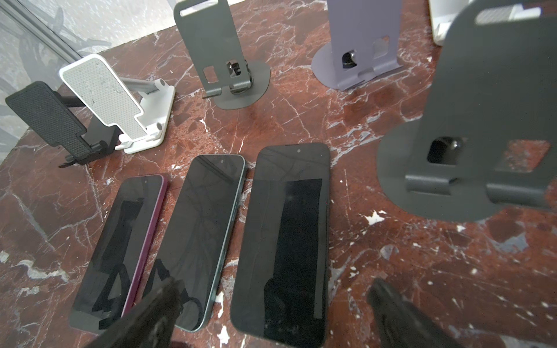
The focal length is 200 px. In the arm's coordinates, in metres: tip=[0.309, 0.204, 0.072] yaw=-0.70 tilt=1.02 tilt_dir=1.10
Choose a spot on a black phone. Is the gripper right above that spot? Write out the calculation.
Black phone: at (279, 295)
Where the gripper would land: (296, 289)
Error right in the picture ~ -0.012 m
Error up in the picture ~ -0.004 m
Picture right, in the arm's axes = (cos(yaw), sin(yaw)) = (cos(-0.70), sin(-0.70)) = (0.765, -0.644)
Picture up, in the arm's axes = (-sin(yaw), cos(yaw)) = (0.644, 0.765)
Move = error right * picture right + error up * picture up = -0.012 * (0.765, -0.644) + (-0.004) * (0.644, 0.765) = (-0.012, 0.005) m
Target = tip + move = (0.309, 0.204) + (-0.012, 0.005) = (0.297, 0.209) m
Distance to move = sqrt((-0.012)**2 + 0.005**2) = 0.013 m
Lined up (within 0.02 m)? 0.013 < 0.02, so yes
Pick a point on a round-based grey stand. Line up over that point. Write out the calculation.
Round-based grey stand: at (229, 100)
Where the gripper would land: (296, 289)
Error right in the picture ~ -0.077 m
Error up in the picture ~ 0.210 m
Picture right, in the arm's axes = (cos(yaw), sin(yaw)) = (cos(-0.70), sin(-0.70)) = (0.765, -0.644)
Picture up, in the arm's axes = (-sin(yaw), cos(yaw)) = (0.644, 0.765)
Move = error right * picture right + error up * picture up = -0.077 * (0.765, -0.644) + 0.210 * (0.644, 0.765) = (0.076, 0.210) m
Target = tip + move = (0.309, 0.204) + (0.076, 0.210) = (0.385, 0.414) m
Distance to move = sqrt(0.076**2 + 0.210**2) = 0.223 m
Already lined up (within 0.02 m)? 0.223 >= 0.02, so no
